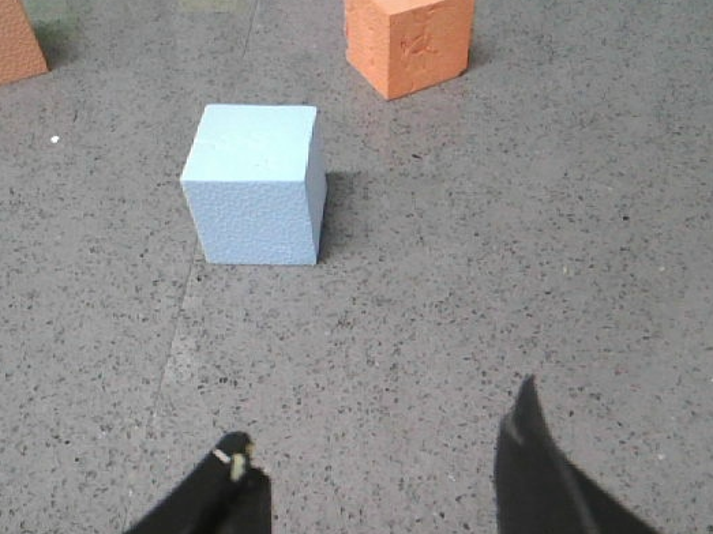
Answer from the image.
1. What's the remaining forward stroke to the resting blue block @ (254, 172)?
22.1 cm.
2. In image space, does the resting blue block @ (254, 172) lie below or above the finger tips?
Above.
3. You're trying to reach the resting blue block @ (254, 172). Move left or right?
Left.
